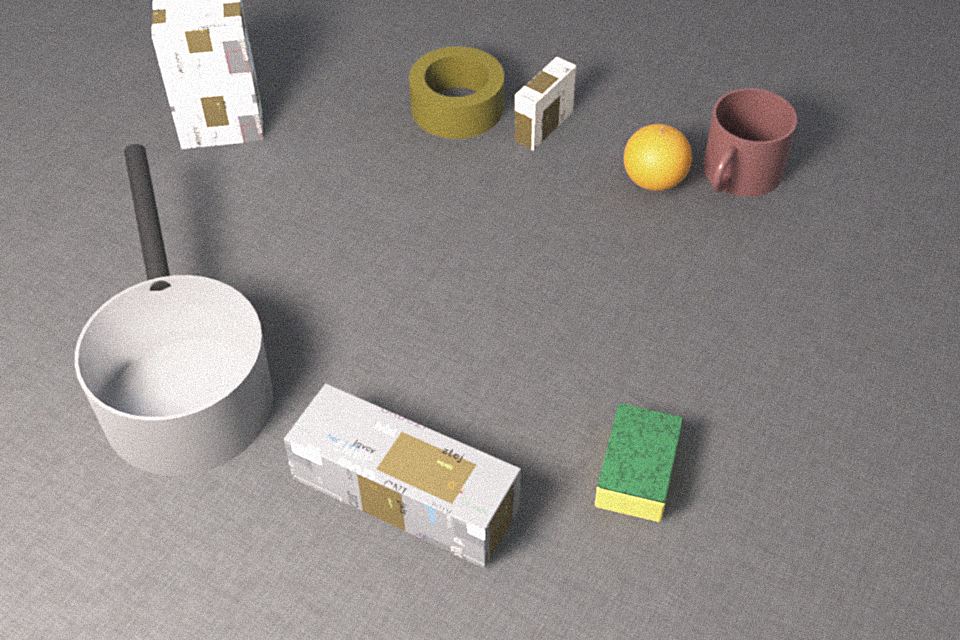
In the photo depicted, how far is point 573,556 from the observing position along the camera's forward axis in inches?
42.58

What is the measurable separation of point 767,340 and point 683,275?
0.117 metres

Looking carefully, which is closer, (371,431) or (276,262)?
(371,431)

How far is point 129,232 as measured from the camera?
1.340 metres

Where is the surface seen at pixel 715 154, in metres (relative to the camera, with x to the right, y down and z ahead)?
(0.263, -0.185, 1.352)

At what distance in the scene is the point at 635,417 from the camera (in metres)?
1.130

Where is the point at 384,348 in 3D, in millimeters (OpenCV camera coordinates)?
(-97, 29, 1233)

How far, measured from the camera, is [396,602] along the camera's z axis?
1.054 m

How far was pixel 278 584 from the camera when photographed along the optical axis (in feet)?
3.498

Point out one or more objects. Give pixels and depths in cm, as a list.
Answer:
- pot (174, 359): 122.1 cm

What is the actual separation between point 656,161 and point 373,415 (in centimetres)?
45.0

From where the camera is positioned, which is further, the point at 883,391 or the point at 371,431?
the point at 883,391

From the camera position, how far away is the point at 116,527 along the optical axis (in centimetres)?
110.4

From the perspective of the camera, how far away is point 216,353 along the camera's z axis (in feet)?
4.021

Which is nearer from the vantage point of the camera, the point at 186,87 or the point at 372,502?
the point at 372,502

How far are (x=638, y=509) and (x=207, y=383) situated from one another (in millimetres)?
440

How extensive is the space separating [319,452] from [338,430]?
28mm

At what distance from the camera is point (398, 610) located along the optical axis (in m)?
1.050
